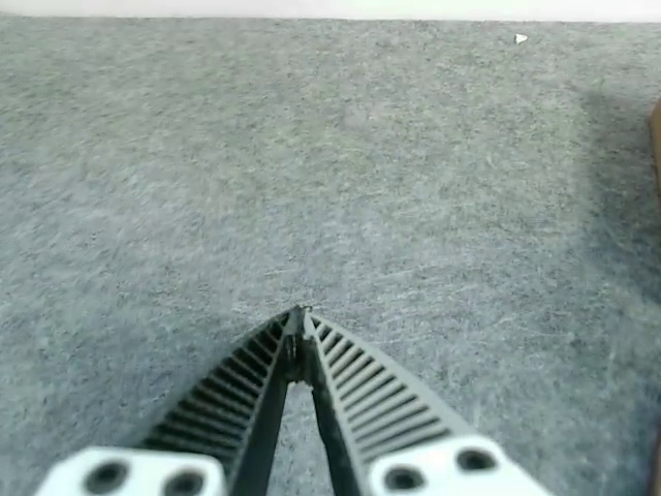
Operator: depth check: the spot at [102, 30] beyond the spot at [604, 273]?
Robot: Yes
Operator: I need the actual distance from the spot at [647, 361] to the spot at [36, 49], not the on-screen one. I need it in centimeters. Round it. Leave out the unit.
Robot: 50
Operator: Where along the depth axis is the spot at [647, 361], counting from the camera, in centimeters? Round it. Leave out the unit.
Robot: 19
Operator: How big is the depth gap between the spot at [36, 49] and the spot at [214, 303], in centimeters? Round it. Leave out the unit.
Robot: 19
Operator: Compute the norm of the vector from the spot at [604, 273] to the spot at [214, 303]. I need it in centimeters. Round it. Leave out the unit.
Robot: 19
